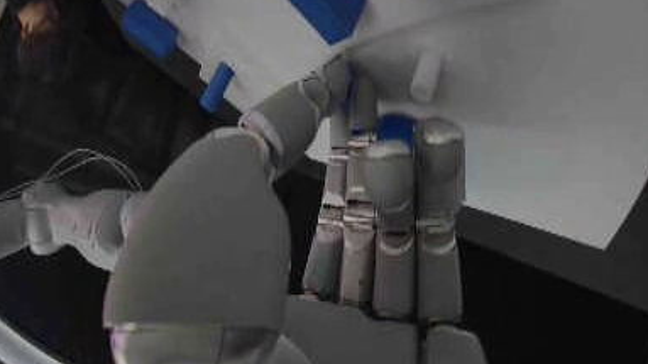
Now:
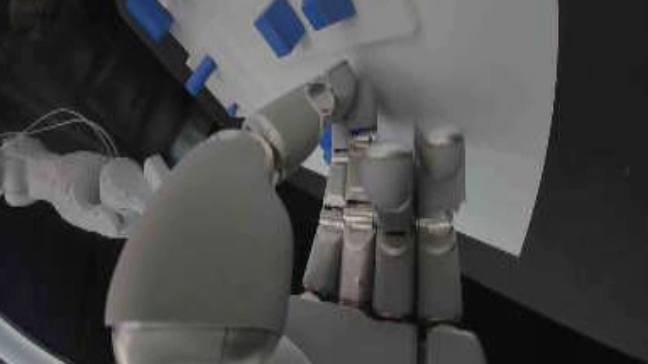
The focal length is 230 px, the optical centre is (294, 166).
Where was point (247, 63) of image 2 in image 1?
[273, 63]
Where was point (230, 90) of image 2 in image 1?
[254, 98]
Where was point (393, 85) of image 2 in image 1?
[491, 66]
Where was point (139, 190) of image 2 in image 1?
hidden
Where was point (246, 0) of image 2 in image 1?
out of view
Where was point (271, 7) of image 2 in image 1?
out of view
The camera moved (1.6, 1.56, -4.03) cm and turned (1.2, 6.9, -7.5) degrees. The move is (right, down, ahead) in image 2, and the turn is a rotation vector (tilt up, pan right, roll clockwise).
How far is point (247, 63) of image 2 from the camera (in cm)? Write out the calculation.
Match in image 1: (273, 63)
Lens distortion: too large to triangulate
Depth by eye ≈ 20.9 cm
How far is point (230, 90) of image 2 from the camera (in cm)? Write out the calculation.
Match in image 1: (254, 98)
Lens distortion: too large to triangulate
Depth by eye ≈ 28.0 cm
